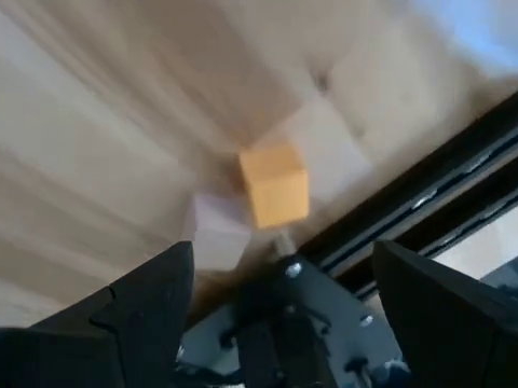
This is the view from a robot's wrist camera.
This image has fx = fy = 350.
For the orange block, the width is 31 mm.
